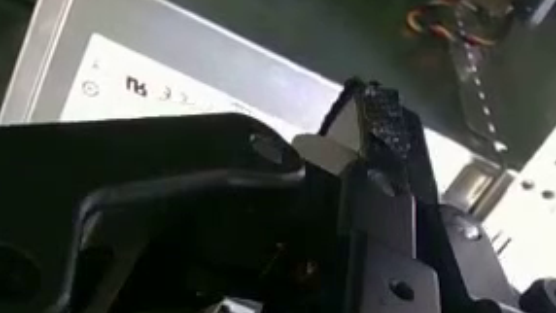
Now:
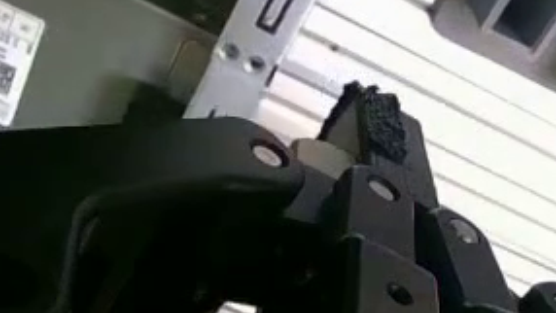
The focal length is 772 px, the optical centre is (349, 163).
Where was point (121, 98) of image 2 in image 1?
hidden
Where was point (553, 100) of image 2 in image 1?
out of view
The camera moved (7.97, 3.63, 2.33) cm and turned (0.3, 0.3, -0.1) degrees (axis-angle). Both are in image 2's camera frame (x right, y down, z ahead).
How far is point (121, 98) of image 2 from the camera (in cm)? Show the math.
In image 1: hidden, so can't triangulate
Depth by eye ≈ 22.0 cm
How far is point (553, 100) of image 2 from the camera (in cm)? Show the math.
In image 1: out of view, so can't triangulate
Depth by eye ≈ 39.2 cm
